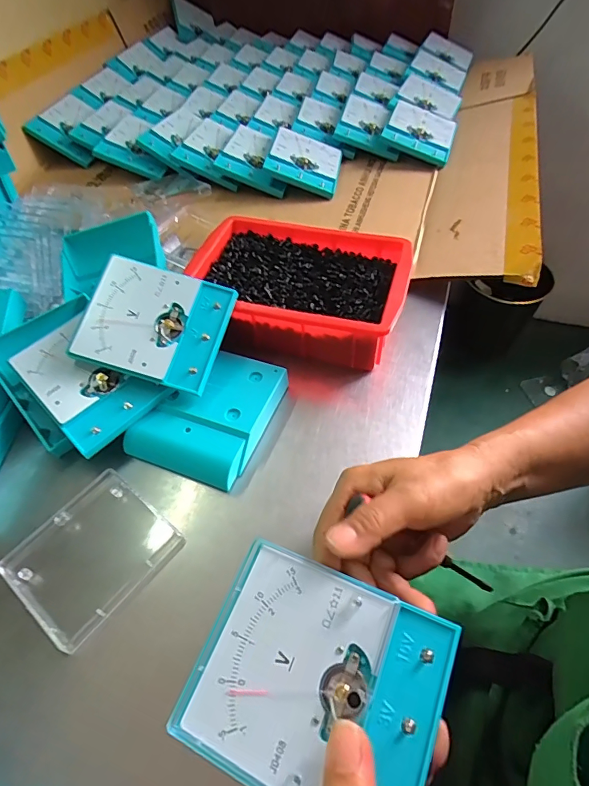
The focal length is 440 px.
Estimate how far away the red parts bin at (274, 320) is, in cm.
43.4
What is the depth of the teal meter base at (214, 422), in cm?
37.3
